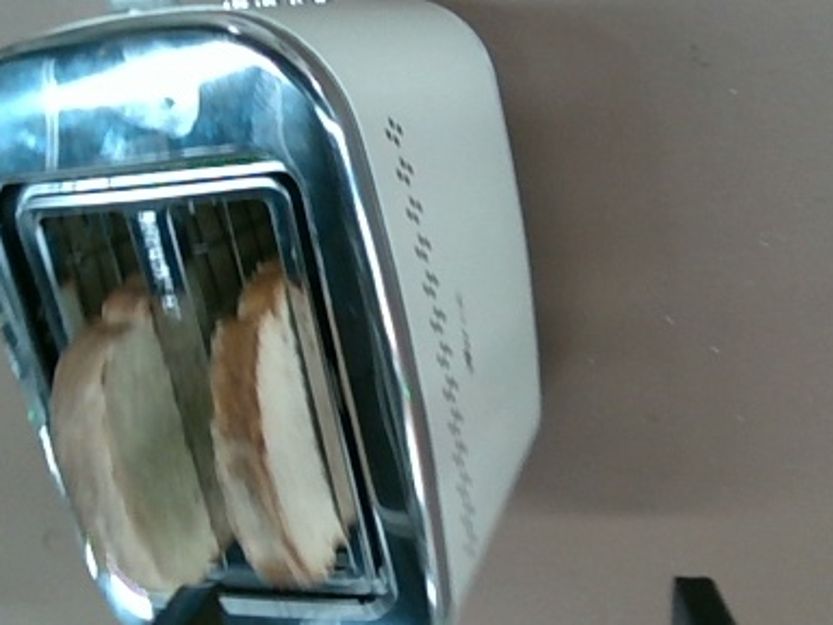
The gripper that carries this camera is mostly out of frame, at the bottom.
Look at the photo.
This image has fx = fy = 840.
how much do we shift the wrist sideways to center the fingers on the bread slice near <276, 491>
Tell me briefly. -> Looks like 5.9 centimetres left.
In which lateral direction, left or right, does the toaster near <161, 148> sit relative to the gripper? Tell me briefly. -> The answer is left.
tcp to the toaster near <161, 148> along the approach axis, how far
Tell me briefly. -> Roughly 9.8 centimetres.
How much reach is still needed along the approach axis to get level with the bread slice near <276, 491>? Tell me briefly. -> The bread slice near <276, 491>: 9.2 centimetres.
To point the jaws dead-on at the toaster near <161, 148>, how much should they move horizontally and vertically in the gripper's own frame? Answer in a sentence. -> It's 9.3 centimetres left and 9.7 centimetres up in the gripper's frame.
